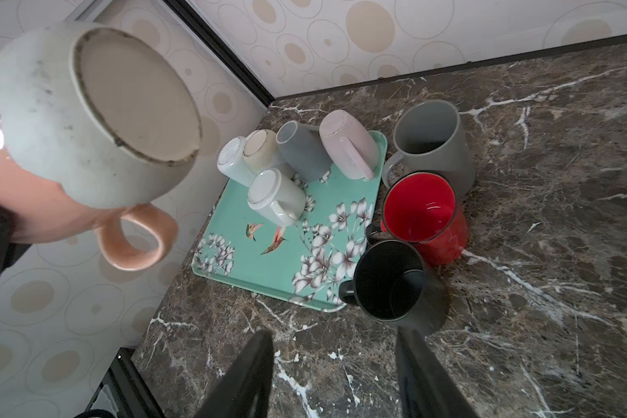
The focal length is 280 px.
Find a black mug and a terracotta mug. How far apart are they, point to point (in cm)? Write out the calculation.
Black mug: pixel (397, 290), depth ≈ 36.8 cm
Terracotta mug: pixel (67, 127), depth ≈ 11.2 cm
Gap in the image plane ≈ 24.5 cm
Depth gap = 36.8 - 11.2 = 25.6 cm
Distance = √(gap in the image plane² + depth gap²) = √(24.5² + 25.6²) = 35.4 cm
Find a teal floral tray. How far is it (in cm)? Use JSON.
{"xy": [291, 264], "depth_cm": 49.5}
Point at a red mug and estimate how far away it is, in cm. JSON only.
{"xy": [422, 212], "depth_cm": 39.2}
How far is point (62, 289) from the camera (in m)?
0.575
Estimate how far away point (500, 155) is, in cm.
39.0
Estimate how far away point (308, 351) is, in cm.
40.3
